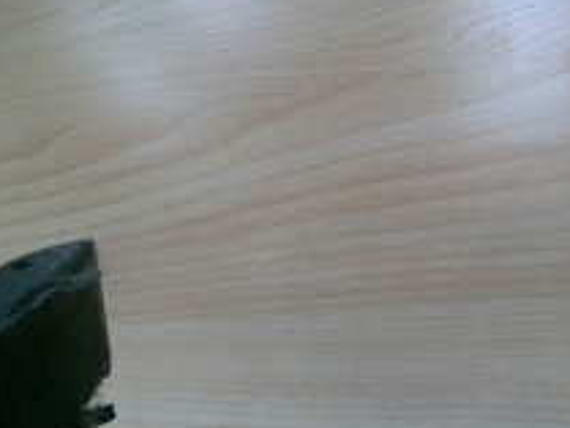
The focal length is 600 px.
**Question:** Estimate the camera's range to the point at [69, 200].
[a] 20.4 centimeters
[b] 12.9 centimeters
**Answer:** a

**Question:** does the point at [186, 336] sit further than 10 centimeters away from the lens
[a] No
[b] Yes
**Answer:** b

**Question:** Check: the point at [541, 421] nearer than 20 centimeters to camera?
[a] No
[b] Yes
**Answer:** b

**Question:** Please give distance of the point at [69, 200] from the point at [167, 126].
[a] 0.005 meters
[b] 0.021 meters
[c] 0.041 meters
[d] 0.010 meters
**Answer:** c

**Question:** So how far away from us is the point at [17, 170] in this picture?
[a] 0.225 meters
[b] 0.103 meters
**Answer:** a

